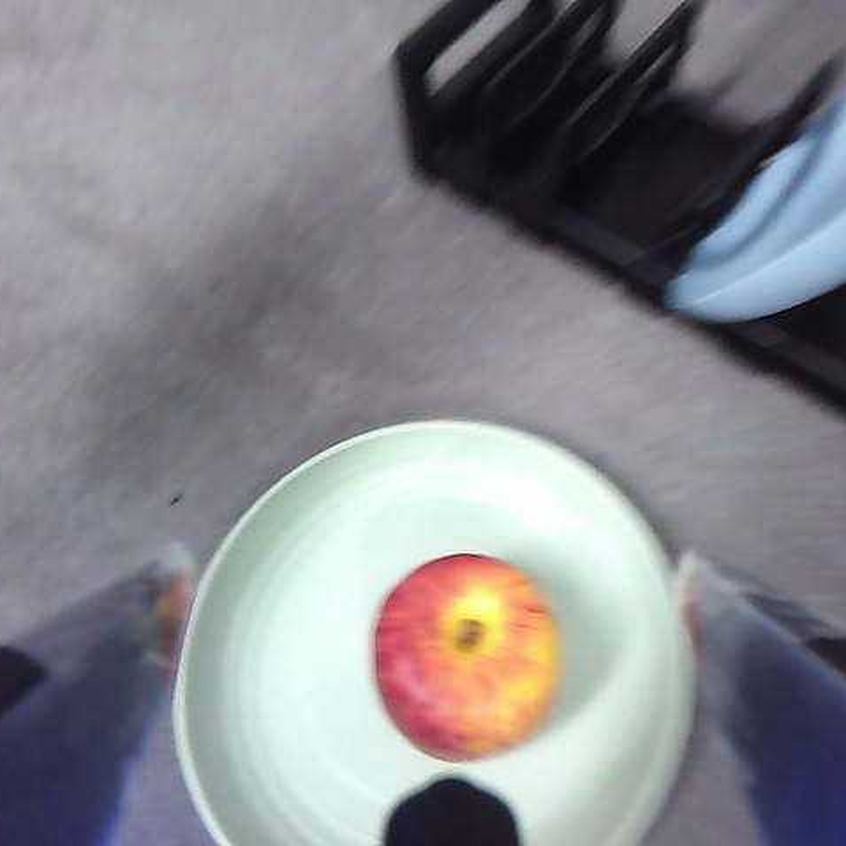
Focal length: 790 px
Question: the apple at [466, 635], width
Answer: 6.1 centimeters.

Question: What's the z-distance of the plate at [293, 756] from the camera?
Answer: 31.4 centimeters.

